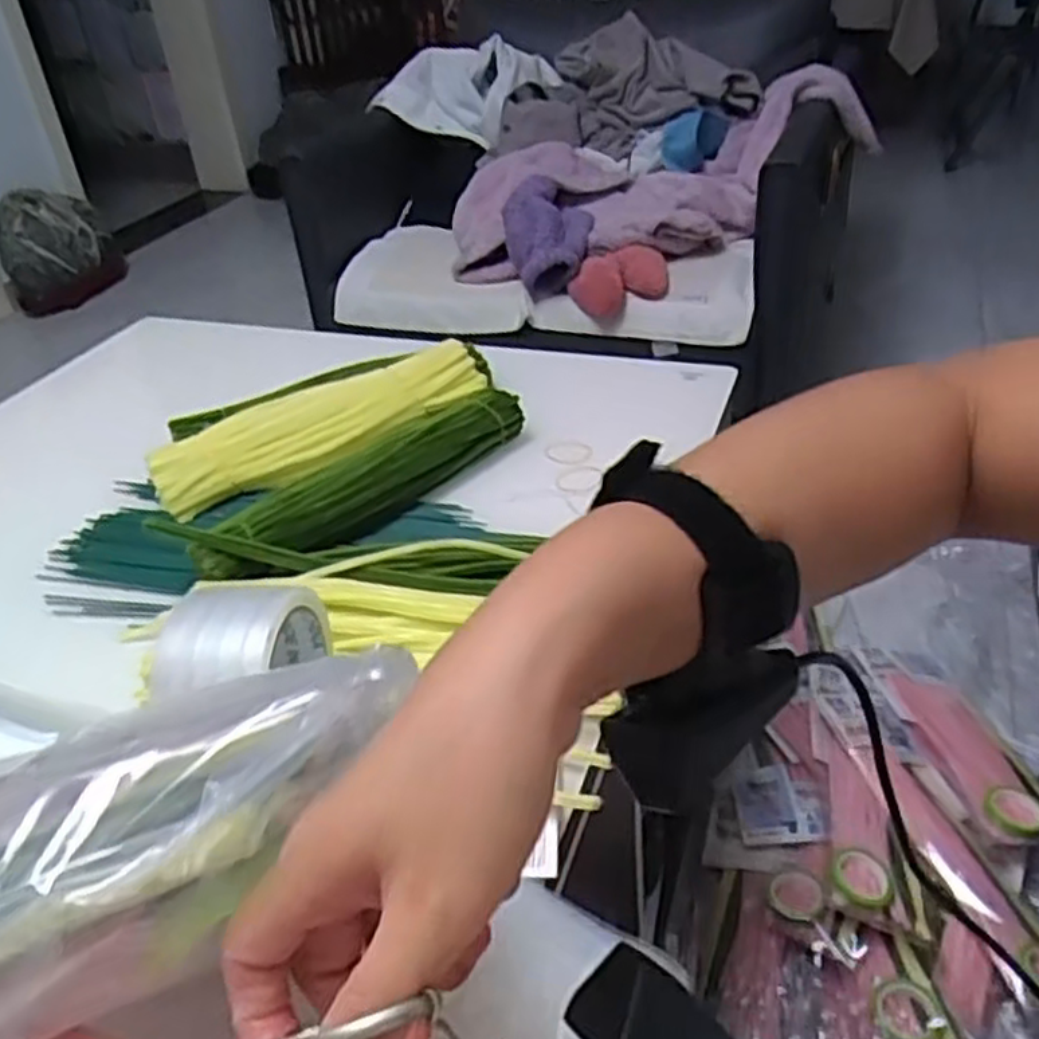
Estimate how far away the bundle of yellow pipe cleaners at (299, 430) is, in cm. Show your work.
Edge pixels: (156, 499), (467, 346)
True span ≈ 31.1 cm
Span in the image = sqrt((467 - 156)^2 + (499 - 346)^2) = 347 px
Focal length ≈ 910 px
Depth = focal length * true span / span in the image = 910 * 31.1 / 347 = 81.6 cm
